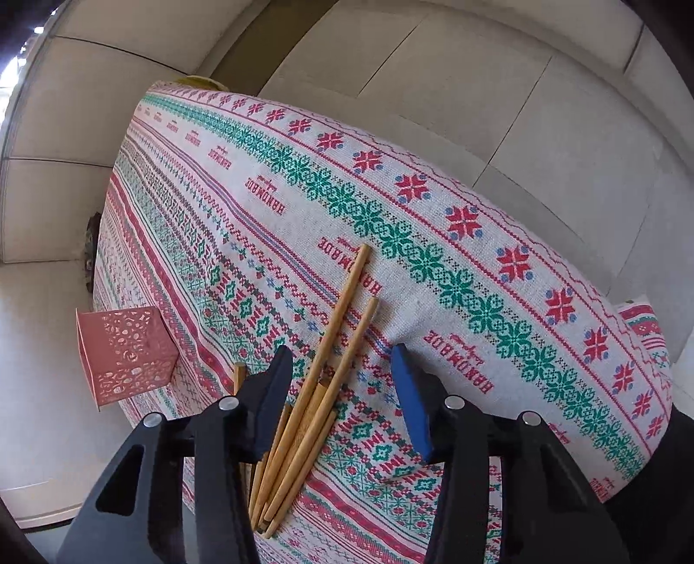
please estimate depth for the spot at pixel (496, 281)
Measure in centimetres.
10.0

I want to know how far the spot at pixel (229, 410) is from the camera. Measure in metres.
0.071

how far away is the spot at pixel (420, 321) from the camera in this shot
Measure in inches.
4.6

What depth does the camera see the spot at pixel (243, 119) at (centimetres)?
16.7

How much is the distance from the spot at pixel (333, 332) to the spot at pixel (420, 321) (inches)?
1.8

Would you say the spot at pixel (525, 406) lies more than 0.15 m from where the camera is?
no

